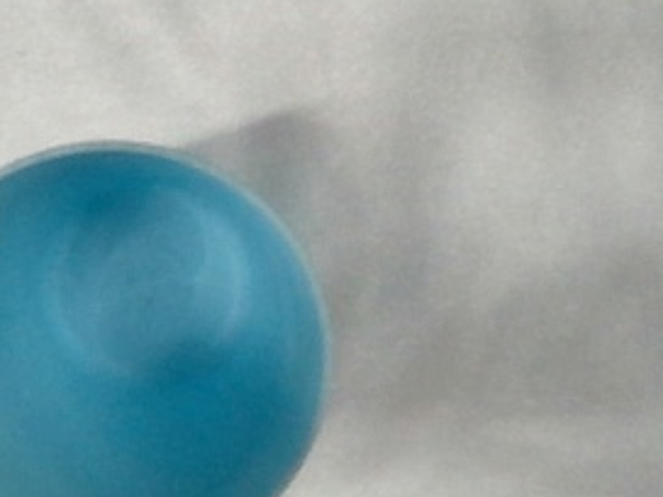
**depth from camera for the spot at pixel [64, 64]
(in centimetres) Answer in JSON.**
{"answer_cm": 23.1}

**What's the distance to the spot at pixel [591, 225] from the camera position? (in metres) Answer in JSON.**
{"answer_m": 0.250}

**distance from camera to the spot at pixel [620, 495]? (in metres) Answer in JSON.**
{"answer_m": 0.257}

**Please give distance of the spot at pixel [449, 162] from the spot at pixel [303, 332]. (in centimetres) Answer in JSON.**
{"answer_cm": 8.5}

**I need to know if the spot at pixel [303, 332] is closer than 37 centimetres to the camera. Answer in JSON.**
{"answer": true}

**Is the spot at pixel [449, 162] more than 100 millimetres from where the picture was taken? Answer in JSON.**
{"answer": true}

